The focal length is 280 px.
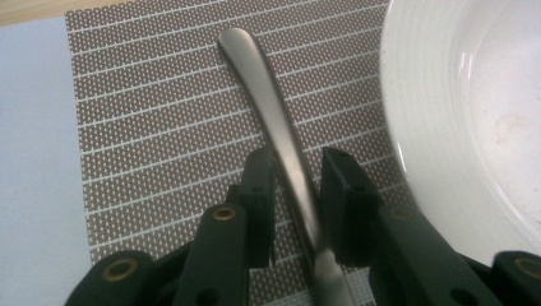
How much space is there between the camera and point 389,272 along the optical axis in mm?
63

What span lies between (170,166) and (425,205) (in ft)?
0.299

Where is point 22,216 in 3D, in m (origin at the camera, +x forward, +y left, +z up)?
(0.105, 0.095, -0.024)

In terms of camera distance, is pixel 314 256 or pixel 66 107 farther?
pixel 66 107

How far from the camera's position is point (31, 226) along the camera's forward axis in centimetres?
10.4

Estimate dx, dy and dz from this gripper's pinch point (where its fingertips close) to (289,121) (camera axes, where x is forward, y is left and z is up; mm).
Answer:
(3, 2, 21)

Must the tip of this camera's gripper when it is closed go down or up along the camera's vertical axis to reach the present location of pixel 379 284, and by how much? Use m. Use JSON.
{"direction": "down", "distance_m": 0.025}

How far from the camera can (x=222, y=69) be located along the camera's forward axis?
0.126 m

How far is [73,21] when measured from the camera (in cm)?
13.1

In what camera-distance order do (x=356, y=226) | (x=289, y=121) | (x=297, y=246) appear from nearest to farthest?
(x=356, y=226), (x=297, y=246), (x=289, y=121)

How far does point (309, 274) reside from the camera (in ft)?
0.318

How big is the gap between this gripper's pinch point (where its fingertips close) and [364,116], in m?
0.040

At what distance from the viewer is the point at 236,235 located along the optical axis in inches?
2.44

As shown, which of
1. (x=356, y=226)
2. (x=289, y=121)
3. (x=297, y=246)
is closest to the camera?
(x=356, y=226)

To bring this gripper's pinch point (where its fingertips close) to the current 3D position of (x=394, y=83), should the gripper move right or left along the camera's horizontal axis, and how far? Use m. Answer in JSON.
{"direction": "right", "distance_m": 0.030}

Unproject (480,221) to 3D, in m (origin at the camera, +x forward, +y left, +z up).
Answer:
(0.081, -0.062, -0.020)

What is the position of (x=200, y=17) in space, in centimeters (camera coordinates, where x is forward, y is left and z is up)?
(13.4, 3.4, 6.6)

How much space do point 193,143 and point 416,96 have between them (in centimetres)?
8.5

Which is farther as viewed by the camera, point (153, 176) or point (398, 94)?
point (153, 176)

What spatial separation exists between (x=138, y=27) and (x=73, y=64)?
0.110ft

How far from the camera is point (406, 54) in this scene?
0.306 feet

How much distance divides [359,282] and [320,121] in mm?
64

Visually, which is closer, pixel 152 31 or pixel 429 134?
pixel 429 134

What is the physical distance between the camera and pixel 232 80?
0.124 meters

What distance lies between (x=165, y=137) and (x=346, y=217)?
80 mm

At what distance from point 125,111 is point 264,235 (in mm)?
86

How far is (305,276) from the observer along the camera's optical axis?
0.097 meters
